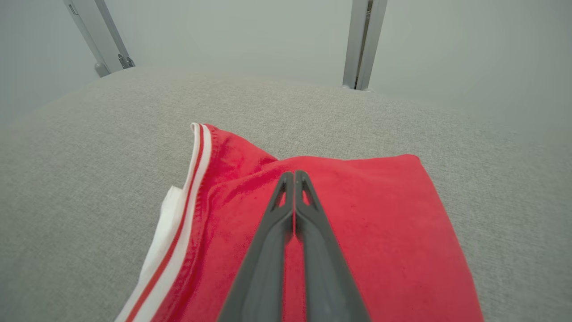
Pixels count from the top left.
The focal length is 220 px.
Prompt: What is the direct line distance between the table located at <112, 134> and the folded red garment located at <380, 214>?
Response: Best guess: 0.333 meters.

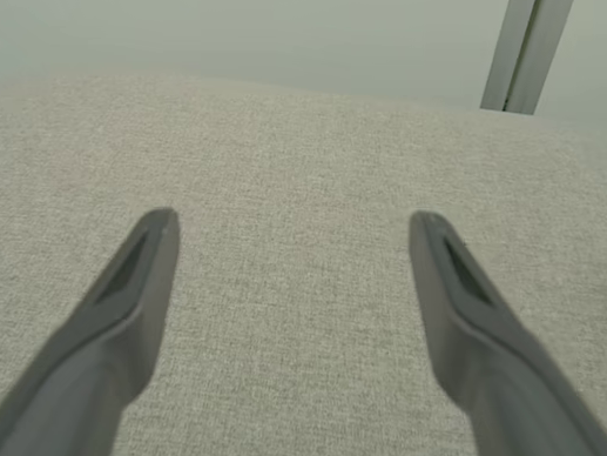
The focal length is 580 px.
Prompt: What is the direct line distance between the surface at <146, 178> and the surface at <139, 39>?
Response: Best guess: 0.540 meters.

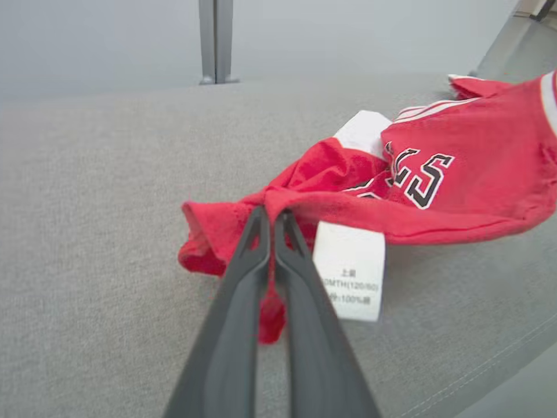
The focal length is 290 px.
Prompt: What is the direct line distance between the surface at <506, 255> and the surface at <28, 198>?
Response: Best guess: 0.512 meters.

